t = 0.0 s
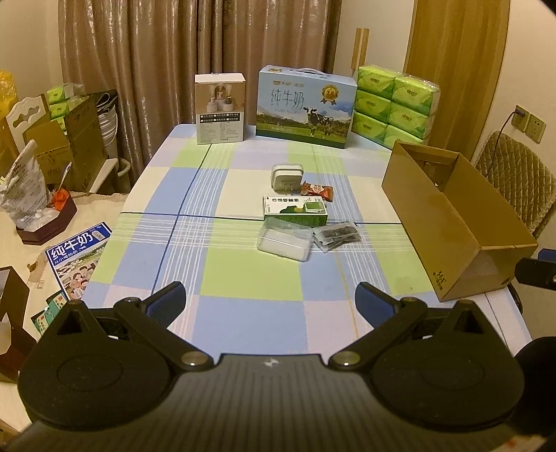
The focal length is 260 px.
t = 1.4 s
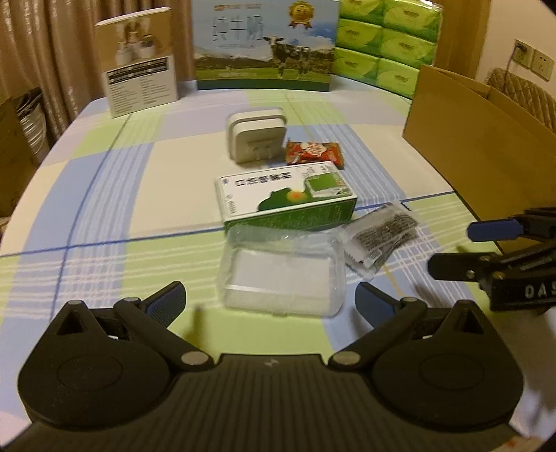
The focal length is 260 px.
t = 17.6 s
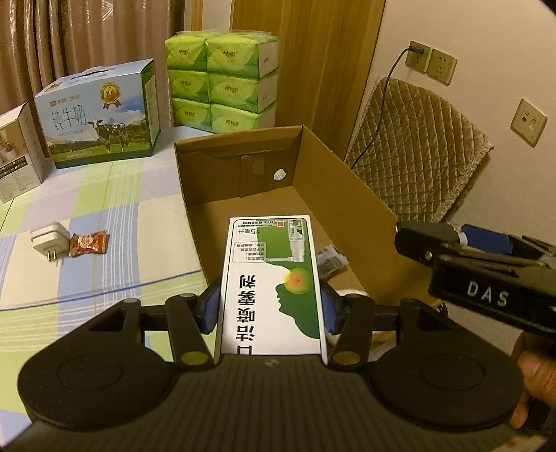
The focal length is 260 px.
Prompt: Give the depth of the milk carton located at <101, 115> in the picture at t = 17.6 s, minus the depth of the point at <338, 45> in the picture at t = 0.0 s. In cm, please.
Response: -79.0 cm

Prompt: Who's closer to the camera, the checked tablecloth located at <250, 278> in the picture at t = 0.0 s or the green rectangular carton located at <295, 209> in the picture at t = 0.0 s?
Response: The checked tablecloth

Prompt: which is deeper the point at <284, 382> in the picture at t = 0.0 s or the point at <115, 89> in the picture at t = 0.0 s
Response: The point at <115, 89> in the picture at t = 0.0 s

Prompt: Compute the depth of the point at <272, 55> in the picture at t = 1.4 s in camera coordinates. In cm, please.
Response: 41.6 cm

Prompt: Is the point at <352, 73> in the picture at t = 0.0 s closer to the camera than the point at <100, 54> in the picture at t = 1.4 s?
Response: No

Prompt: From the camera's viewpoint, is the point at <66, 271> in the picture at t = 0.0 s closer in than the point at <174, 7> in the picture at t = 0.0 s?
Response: Yes

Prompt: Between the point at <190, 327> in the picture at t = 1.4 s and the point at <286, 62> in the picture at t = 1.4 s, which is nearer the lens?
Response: The point at <190, 327> in the picture at t = 1.4 s

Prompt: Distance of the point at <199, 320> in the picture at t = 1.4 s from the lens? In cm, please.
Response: 16.6 cm

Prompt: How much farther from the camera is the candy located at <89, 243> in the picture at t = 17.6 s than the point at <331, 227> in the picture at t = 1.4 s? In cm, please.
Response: 10.4 cm

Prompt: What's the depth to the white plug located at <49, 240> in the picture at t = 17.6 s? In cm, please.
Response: 28.3 cm

